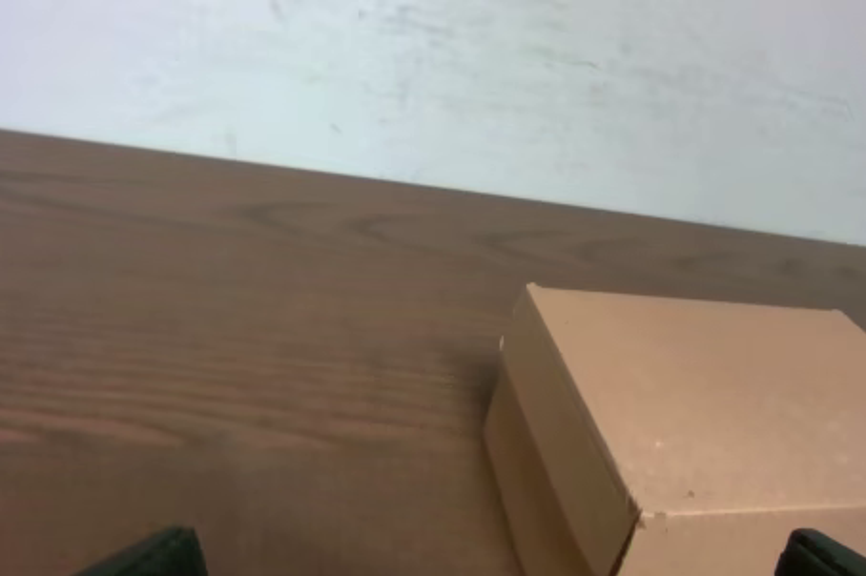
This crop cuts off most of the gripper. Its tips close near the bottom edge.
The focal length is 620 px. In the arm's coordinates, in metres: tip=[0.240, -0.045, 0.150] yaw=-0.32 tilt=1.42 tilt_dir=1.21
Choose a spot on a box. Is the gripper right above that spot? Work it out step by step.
Box: at (706, 426)
Going straight down, the gripper lands: below the image
Offset right in the image ≈ 0.099 m
Offset up in the image ≈ 0.113 m
Image right, in the arm's axes = (cos(yaw), sin(yaw)) = (cos(-0.32), sin(-0.32)) = (0.949, -0.315)
Image up, in the arm's axes = (-sin(yaw), cos(yaw)) = (0.315, 0.949)
Move = offset right * image right + offset up * image up = 0.099 * (0.949, -0.315) + 0.113 * (0.315, 0.949) = (0.130, 0.076) m
Goal = tip + move = (0.240, -0.045) + (0.130, 0.076) = (0.370, 0.031) m
Length of the move = sqrt(0.130^2 + 0.076^2) = 0.151 m
Lined up (within 0.02 m)? 0.151 >= 0.02, so no
